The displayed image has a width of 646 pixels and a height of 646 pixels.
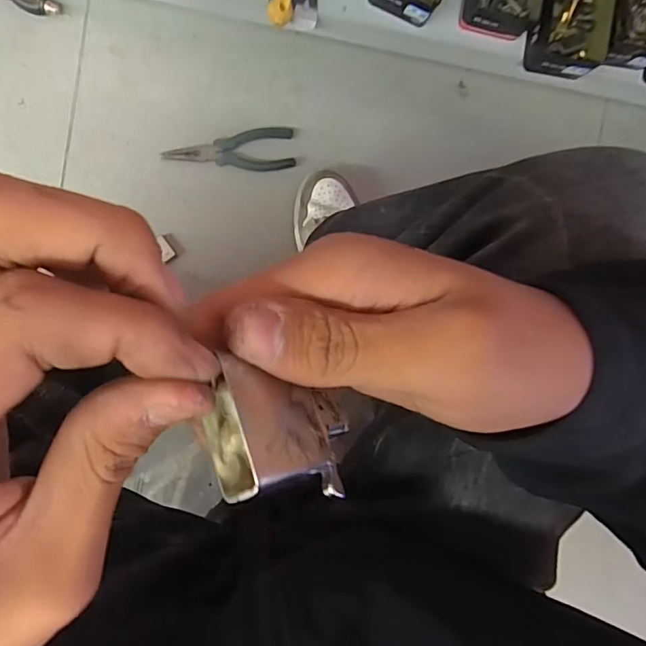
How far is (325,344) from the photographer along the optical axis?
0.122 m

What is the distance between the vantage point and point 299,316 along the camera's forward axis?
12.3cm

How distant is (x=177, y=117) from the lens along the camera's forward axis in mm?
689

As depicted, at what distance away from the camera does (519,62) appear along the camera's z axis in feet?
2.306

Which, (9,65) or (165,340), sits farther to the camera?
(9,65)

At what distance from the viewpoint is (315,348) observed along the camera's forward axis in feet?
0.398

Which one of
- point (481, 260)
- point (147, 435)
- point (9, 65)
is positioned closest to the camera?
point (147, 435)

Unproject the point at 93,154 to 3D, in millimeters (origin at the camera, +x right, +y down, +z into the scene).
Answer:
(-346, -253, 663)

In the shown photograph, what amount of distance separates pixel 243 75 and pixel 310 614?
27.75 inches

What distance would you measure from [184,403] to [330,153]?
69.1cm

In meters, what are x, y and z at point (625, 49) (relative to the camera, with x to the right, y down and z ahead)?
(0.401, -0.372, 0.685)

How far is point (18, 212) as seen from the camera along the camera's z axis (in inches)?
3.27

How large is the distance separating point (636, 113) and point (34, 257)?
37.68 inches

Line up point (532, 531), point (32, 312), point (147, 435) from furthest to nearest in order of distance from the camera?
point (532, 531)
point (147, 435)
point (32, 312)

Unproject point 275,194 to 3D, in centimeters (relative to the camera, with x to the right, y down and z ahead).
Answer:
(-7.6, -19.4, 70.1)

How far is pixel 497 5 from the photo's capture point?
66.5 cm

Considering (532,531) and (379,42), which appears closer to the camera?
(532,531)

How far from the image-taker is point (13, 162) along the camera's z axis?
63.7 centimetres

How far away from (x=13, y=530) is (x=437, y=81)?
0.824m

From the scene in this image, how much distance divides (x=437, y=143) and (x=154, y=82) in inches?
17.49

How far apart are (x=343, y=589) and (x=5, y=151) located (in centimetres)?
72.8

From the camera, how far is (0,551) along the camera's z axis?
9.6 centimetres
